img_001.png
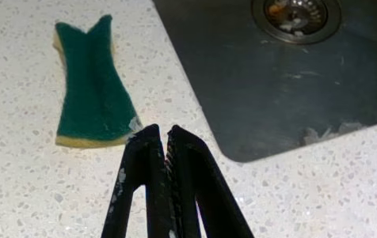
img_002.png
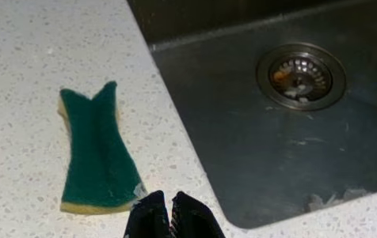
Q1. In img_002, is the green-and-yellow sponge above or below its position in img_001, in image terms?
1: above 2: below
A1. 2: below

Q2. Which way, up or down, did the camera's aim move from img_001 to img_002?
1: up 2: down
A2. 1: up

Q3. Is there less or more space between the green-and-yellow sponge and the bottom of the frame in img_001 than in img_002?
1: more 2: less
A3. 1: more

